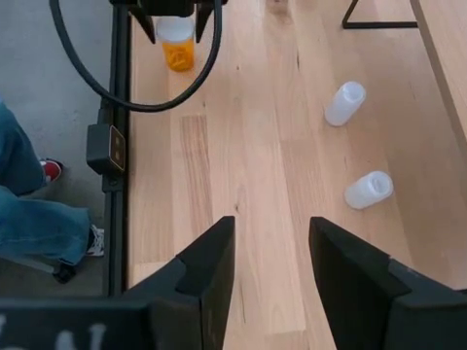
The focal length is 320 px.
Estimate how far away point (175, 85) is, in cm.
42.8
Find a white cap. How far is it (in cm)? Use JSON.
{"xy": [175, 27], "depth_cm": 37.4}
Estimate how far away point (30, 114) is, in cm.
125.4
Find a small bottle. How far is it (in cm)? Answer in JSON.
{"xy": [348, 98], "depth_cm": 37.5}
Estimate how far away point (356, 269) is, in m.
0.073
